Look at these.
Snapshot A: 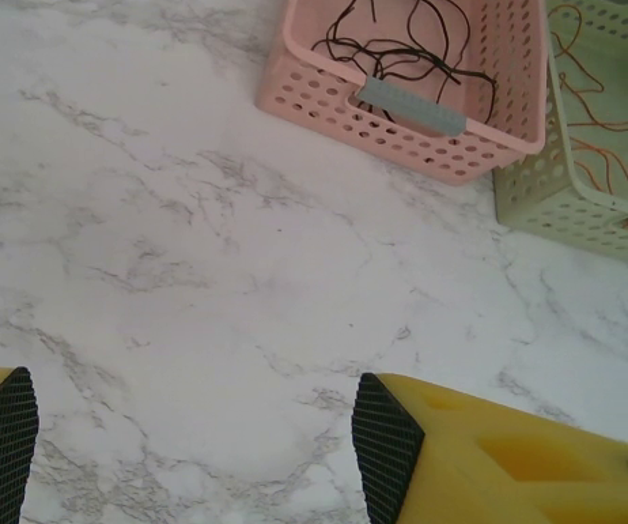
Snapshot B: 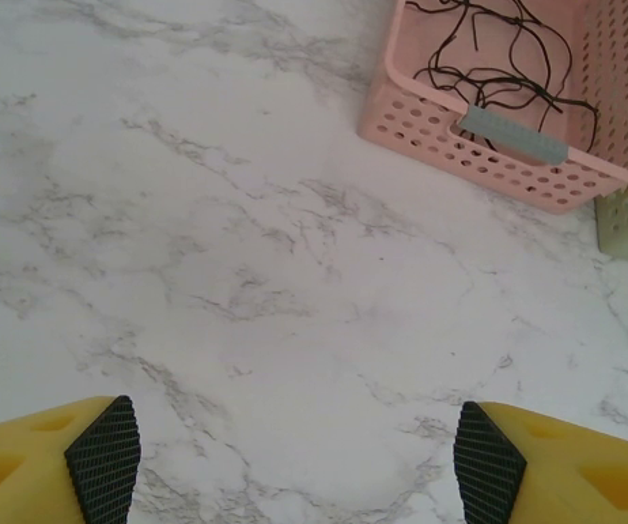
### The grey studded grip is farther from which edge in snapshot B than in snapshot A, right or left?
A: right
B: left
B: left

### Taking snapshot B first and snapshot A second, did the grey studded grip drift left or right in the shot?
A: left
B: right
A: left

